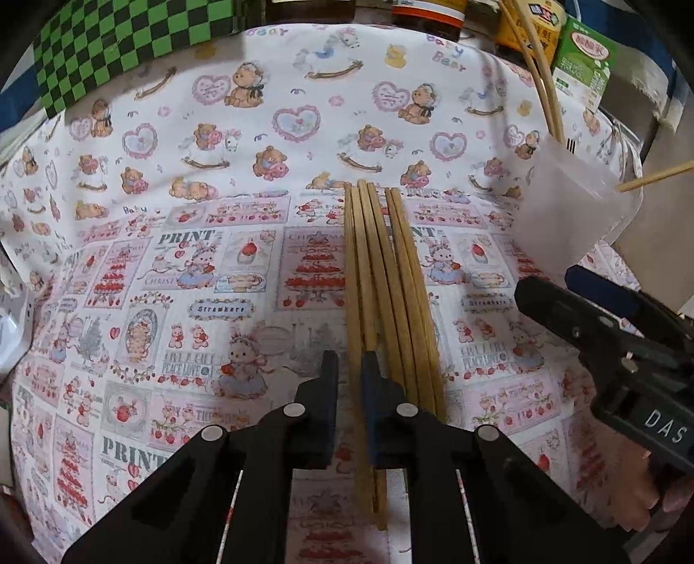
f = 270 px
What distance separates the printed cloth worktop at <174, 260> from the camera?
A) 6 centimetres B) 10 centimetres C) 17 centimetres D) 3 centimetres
C) 17 centimetres
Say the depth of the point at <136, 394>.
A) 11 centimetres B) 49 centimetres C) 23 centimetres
A) 11 centimetres
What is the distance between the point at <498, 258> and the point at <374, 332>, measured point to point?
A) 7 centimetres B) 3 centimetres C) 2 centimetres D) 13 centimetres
D) 13 centimetres
